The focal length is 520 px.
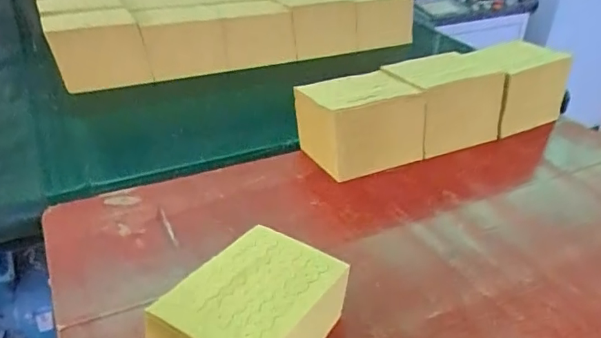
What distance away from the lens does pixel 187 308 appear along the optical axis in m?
0.452

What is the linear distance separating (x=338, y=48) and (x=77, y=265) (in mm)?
904

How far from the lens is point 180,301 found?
0.462 m

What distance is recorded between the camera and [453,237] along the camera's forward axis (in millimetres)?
663

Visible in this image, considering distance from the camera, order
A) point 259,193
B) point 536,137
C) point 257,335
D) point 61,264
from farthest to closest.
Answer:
point 536,137 → point 259,193 → point 61,264 → point 257,335

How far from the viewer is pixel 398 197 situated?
0.715m

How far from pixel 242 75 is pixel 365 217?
56.8 cm

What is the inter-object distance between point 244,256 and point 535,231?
432 millimetres

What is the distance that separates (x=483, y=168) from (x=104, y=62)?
71.1cm

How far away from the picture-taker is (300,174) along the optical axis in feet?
2.475

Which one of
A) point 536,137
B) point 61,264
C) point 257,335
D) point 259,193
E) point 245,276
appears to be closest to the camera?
point 257,335

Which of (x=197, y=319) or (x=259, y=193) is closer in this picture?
(x=197, y=319)

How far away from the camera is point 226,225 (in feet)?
2.158

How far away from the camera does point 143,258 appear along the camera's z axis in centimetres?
59.7

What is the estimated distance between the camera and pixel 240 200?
715 mm

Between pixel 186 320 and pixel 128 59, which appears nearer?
pixel 186 320

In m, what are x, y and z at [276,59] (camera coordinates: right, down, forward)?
(-0.052, -0.237, 1.113)

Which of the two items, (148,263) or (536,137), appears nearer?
(148,263)

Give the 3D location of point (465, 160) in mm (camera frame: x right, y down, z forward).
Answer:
(270, -14, 841)

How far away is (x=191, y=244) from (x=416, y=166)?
377mm

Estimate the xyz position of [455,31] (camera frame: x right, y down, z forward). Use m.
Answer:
(0.682, -0.605, 2.269)

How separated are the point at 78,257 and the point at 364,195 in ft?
1.211

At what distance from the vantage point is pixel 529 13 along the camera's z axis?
2.562 meters
